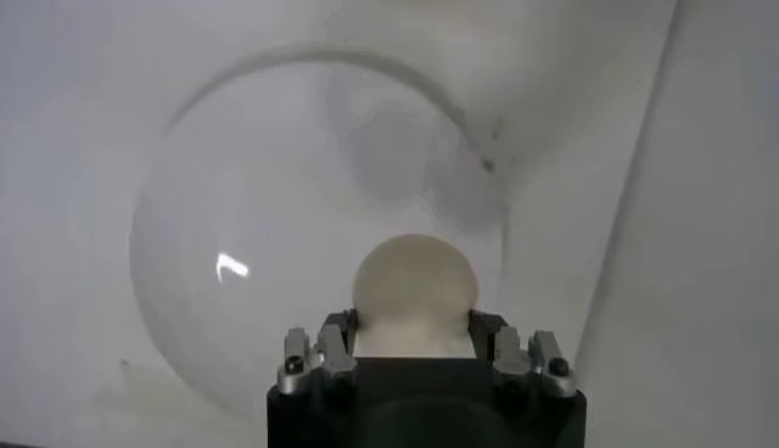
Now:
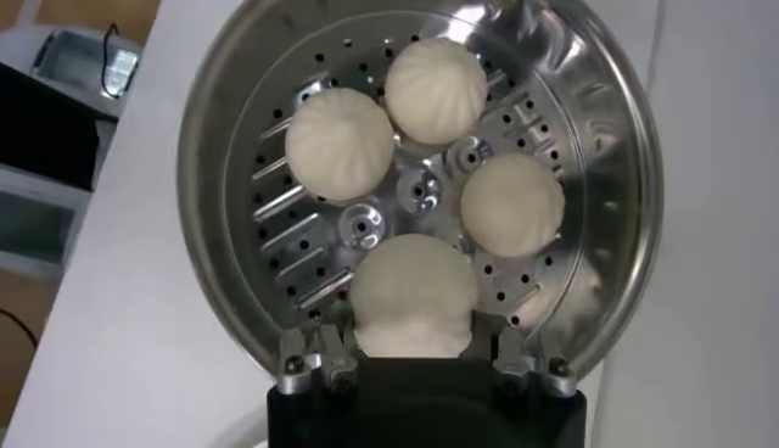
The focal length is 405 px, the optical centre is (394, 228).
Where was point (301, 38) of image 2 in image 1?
out of view
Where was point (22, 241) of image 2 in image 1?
out of view
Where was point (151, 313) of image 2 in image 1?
out of view
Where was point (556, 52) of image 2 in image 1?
out of view
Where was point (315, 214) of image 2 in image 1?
out of view
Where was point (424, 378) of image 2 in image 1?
on the gripper
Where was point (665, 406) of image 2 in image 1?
[721, 121]
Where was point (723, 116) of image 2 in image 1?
out of view
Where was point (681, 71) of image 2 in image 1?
out of view
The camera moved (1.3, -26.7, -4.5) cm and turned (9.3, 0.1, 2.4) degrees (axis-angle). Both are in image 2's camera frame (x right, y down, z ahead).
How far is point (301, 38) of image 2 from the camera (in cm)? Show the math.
Match in image 1: out of view, so can't triangulate
Depth by eye: about 29.6 cm
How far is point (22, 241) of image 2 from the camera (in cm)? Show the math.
Match in image 1: out of view, so can't triangulate
Depth by eye: about 86.3 cm
